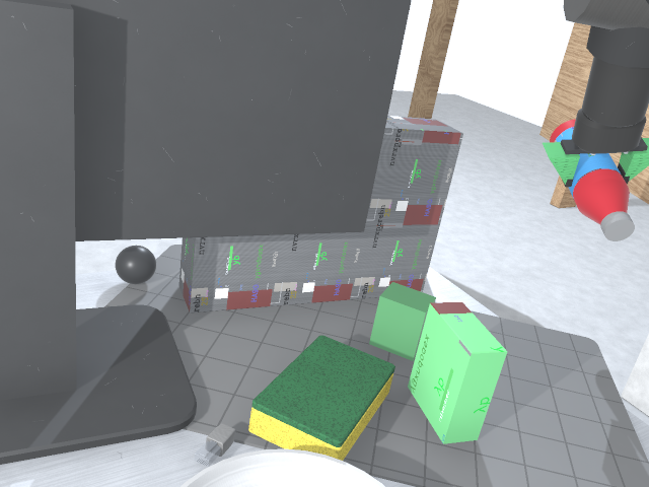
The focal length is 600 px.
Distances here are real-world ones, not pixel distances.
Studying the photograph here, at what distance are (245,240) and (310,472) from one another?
0.819 ft

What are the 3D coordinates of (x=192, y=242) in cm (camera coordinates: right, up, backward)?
(-12.5, 0.1, -57.5)

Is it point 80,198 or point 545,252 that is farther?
point 545,252

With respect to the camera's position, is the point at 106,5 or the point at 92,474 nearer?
the point at 106,5

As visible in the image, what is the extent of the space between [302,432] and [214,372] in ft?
0.383

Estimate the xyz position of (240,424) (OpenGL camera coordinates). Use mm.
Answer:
(-64, -139, -466)

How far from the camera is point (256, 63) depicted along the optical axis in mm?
432

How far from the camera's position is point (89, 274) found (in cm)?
63.8

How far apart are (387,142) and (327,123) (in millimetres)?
136

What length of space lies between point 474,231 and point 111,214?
2.529 metres

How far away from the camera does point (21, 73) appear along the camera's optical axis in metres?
0.353

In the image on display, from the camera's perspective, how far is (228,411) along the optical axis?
1.567 ft

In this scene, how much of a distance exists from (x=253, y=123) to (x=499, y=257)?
229.0cm

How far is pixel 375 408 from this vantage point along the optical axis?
495 mm

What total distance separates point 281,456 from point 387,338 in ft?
0.694

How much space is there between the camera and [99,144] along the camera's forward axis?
0.414m

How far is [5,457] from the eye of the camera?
1.305 ft

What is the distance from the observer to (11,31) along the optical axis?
34.2 centimetres

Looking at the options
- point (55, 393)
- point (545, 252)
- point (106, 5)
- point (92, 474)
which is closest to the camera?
point (106, 5)

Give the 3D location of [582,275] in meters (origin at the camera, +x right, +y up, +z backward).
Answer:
(1.115, -0.138, -2.551)

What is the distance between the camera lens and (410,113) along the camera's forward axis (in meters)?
2.232

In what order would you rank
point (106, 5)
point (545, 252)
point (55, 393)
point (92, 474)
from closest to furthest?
point (106, 5) < point (92, 474) < point (55, 393) < point (545, 252)
